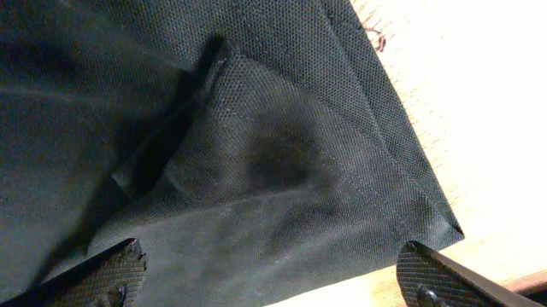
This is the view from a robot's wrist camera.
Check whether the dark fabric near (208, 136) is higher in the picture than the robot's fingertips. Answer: yes
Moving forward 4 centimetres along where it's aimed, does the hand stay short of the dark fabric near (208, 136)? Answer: no
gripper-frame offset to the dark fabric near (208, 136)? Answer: left: 22 millimetres, then up: 36 millimetres, then forward: 20 millimetres
